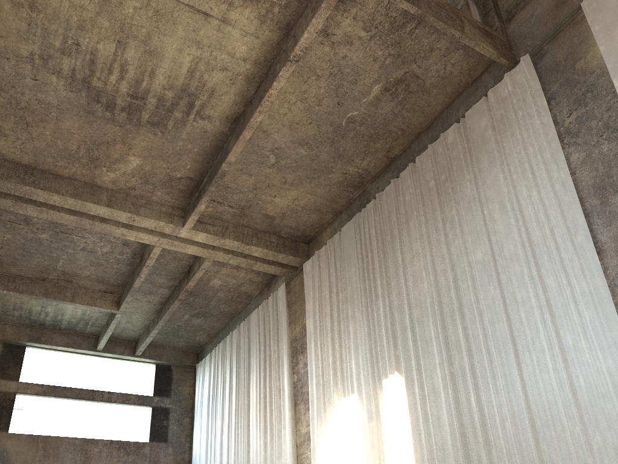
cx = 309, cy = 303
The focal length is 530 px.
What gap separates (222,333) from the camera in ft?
65.5

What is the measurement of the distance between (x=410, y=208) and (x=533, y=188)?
307 centimetres

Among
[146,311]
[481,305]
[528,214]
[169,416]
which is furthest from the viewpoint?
[169,416]

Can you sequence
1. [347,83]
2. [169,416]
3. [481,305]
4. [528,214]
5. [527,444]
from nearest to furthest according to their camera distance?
[527,444] → [528,214] → [481,305] → [347,83] → [169,416]

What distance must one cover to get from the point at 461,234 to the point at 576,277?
8.12ft

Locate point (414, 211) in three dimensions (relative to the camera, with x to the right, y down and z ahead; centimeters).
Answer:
(215, -188, 1082)

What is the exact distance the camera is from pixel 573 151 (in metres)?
7.96

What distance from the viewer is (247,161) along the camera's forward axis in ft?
39.1

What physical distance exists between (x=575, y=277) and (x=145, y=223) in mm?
9639

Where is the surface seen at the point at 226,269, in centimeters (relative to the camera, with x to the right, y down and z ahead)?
(-251, -105, 1613)

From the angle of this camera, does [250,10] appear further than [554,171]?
Yes

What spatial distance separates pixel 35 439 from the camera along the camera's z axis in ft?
59.3

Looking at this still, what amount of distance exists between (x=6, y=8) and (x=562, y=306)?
9.73m

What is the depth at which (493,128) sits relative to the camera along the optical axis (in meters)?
9.31

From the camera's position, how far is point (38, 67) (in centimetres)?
954

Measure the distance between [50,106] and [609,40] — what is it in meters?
9.71

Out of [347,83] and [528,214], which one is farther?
[347,83]

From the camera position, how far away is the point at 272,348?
15470mm

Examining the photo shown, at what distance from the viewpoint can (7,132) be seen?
428 inches

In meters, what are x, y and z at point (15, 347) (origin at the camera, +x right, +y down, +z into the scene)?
(-10.47, 1.57, 18.95)

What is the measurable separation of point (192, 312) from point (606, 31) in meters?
14.5

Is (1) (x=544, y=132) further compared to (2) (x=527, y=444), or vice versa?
(1) (x=544, y=132)

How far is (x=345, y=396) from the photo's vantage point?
38.5 feet
